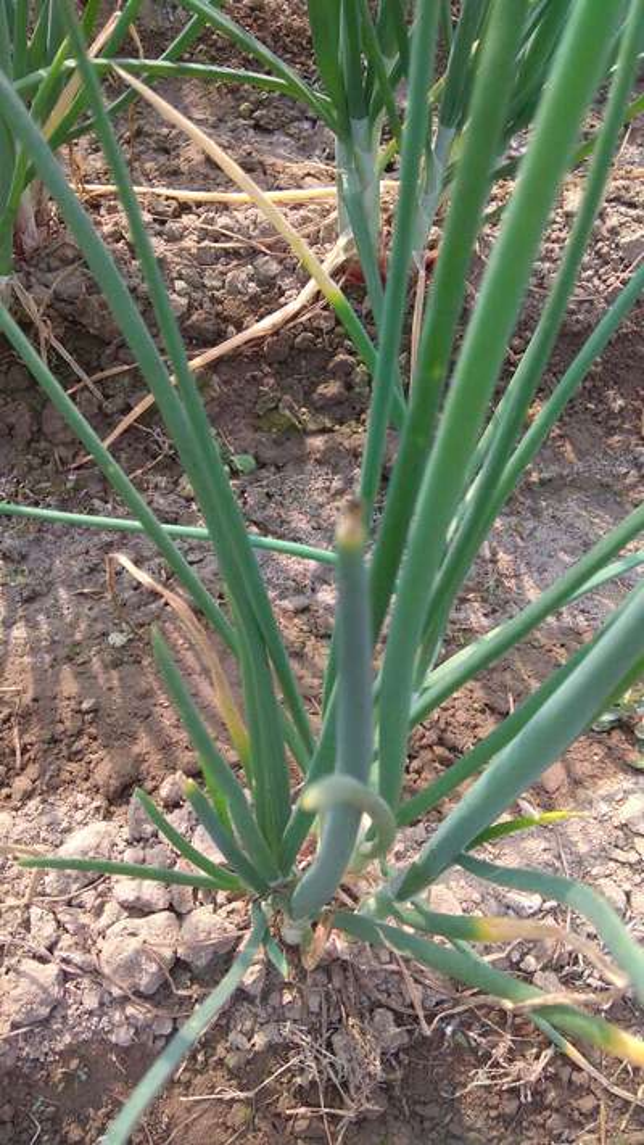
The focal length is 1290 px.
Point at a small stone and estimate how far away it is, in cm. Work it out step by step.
Location: (137, 954)
Edges: (113, 984), (173, 915)
Span in pixels = √((173 - 113)² + (984 - 915)²) = 91 px
True span ≈ 3.9 cm
Depth = focal length × true span / span in pixels = 1290 × 3.9 / 91 = 55.3 cm
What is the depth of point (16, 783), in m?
0.613
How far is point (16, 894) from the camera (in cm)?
57.1
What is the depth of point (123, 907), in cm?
57.0
